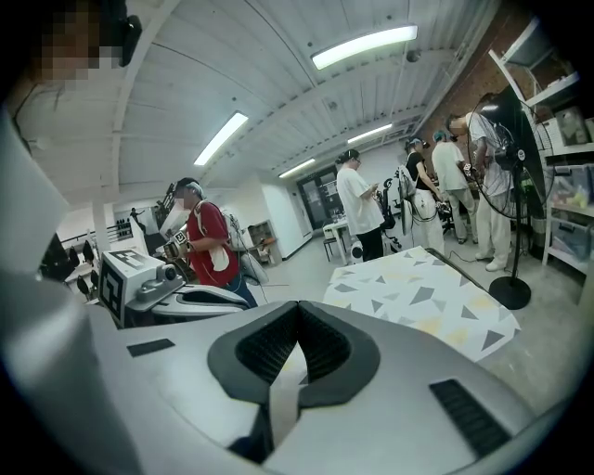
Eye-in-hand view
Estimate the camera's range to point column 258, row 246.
3.960 meters

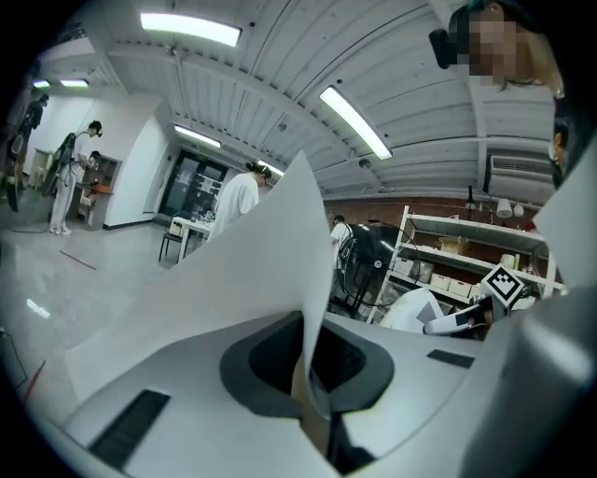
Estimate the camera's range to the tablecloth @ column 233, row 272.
0.094 meters

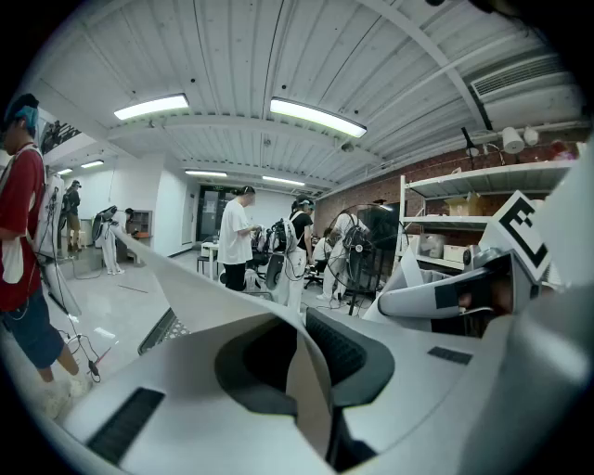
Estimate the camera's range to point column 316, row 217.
5.536 meters

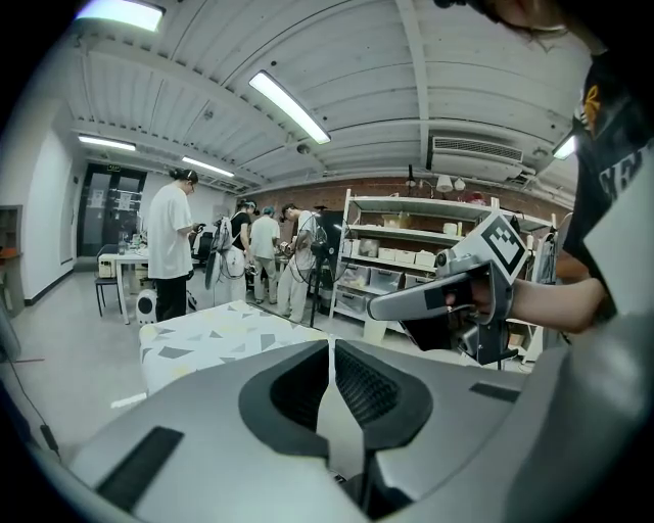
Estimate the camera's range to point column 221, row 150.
2.451 meters

